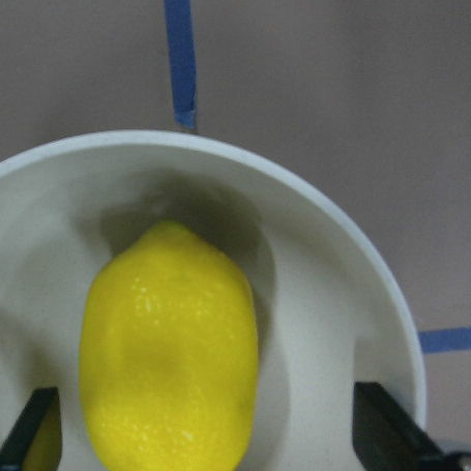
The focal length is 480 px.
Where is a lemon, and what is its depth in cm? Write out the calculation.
Pixel: (169, 366)
Edges: (80, 346), (257, 346)
Apparent size = 257 - 80 = 177 px
Real size: about 5.5 cm
Distance from the camera = focal length * real size / apparent size = 480 * 5.5 / 177 = 14.9 cm
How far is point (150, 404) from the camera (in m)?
0.14
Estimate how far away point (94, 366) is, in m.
0.14
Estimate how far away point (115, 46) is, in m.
0.18
